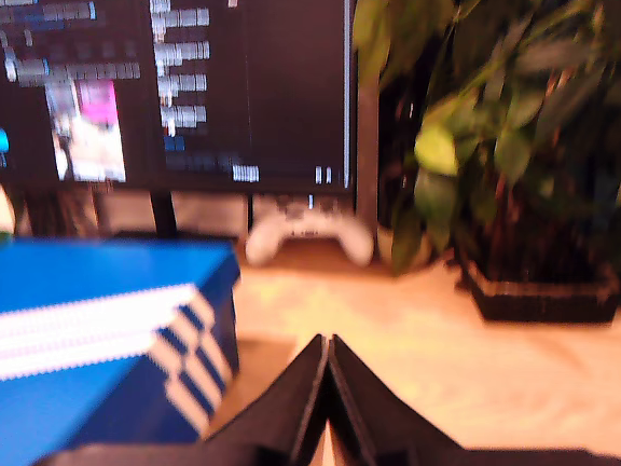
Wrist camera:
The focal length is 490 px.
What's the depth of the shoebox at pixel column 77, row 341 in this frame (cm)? ~26.5 centimeters
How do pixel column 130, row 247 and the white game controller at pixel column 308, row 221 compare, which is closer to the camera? Pixel column 130, row 247
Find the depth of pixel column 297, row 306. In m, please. ~0.504 meters
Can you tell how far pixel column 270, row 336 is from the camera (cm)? ~45.8 centimeters
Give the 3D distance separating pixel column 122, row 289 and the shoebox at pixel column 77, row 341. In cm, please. ~5.6 centimeters
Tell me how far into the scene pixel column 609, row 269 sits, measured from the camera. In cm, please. ~44.9 centimeters
